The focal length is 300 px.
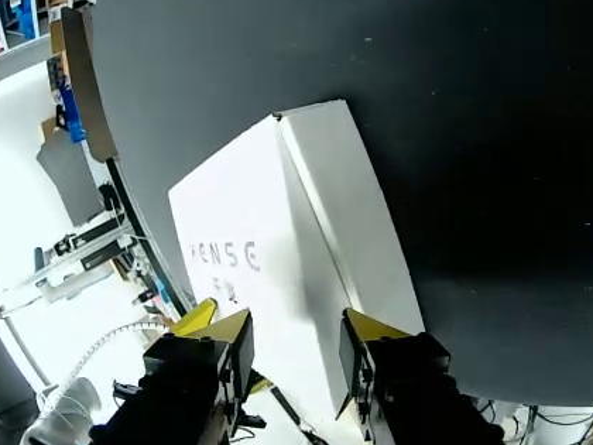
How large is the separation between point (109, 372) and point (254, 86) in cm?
351.2

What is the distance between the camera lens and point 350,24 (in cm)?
10.5

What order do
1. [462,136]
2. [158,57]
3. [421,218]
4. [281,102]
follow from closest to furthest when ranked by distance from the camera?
1. [462,136]
2. [421,218]
3. [281,102]
4. [158,57]

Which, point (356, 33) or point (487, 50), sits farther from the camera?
point (356, 33)

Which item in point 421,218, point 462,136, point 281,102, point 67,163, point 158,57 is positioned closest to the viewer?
point 462,136

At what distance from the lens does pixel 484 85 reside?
8.0 cm

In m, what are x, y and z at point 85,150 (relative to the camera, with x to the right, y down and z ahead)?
(-2.031, -0.663, 2.272)

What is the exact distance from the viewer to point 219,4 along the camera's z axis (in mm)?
155

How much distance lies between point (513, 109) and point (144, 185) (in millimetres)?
588

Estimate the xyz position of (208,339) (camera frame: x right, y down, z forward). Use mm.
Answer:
(-27, 36, 83)

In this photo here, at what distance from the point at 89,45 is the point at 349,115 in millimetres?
2316

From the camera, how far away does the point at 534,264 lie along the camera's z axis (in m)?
0.090

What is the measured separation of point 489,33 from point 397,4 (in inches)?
1.47

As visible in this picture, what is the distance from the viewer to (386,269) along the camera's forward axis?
0.132 metres

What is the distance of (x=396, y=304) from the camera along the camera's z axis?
0.443 ft

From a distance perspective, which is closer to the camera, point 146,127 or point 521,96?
point 521,96

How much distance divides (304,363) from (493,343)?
3.85 inches

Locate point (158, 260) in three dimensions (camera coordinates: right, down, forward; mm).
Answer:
(-644, 183, 1284)

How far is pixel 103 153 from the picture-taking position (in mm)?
1332

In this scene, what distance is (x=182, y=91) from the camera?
9.58 inches

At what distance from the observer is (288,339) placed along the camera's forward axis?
0.139 m

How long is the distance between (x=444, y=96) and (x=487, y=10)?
0.038 meters

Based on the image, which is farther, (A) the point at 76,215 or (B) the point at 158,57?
(A) the point at 76,215
